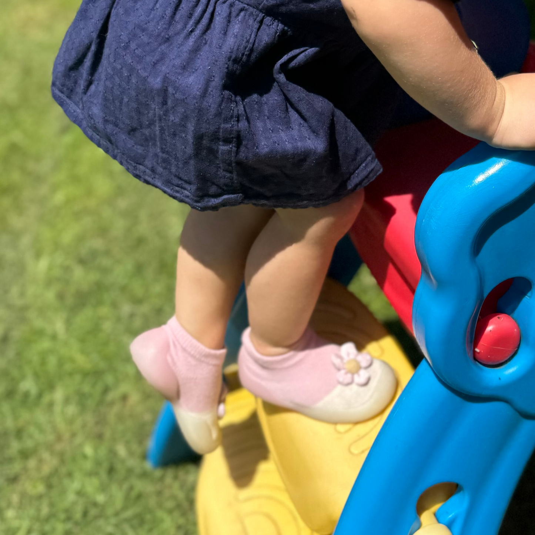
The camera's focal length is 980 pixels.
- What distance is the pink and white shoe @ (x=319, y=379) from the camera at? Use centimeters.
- 80.4 cm
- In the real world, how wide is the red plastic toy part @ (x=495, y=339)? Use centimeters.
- 3.6 cm
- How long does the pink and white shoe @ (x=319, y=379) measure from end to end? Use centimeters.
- 13.0 cm
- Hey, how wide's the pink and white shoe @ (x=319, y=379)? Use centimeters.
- 6.4 cm
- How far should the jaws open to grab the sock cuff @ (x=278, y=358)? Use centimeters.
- 5.5 cm
